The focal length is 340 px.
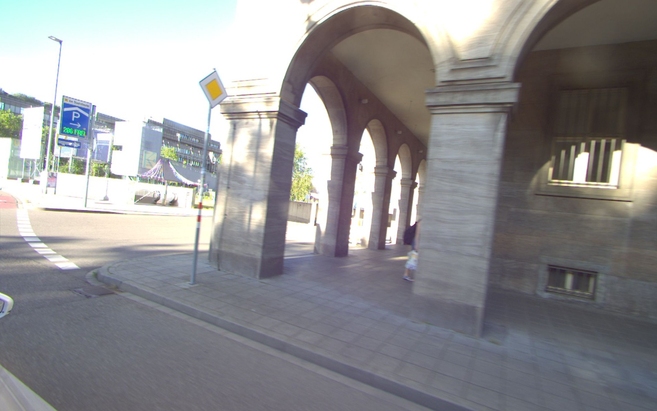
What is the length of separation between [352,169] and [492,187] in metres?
5.95

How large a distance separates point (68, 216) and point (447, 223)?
514 inches

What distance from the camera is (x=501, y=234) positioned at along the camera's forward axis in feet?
23.9

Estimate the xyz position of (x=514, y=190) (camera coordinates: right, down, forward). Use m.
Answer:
(3.94, -0.51, 7.21)

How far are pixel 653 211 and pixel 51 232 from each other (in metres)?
13.3

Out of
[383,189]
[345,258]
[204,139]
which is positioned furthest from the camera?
[383,189]

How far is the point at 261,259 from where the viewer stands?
5936 mm

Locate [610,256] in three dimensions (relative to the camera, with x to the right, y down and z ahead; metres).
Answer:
(5.32, 0.76, 6.40)

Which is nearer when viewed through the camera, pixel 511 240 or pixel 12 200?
pixel 511 240

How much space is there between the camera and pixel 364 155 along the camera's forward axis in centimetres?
1038

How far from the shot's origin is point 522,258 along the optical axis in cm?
707

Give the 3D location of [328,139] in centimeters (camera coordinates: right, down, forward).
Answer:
(-4, -211, 983)

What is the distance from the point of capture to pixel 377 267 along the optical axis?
857cm

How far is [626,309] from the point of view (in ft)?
20.6

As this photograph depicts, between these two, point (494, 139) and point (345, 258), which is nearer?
point (494, 139)

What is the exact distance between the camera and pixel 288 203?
6.45 m

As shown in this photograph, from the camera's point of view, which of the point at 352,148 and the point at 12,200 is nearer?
the point at 352,148

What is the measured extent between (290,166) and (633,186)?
6.39m

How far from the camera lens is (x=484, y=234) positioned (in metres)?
4.30

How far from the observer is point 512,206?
7196 mm

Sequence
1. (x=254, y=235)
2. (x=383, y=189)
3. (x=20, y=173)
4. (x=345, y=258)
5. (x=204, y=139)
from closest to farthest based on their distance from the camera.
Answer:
(x=204, y=139)
(x=254, y=235)
(x=345, y=258)
(x=383, y=189)
(x=20, y=173)

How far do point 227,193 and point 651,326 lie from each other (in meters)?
7.64

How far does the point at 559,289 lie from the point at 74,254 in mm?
9811
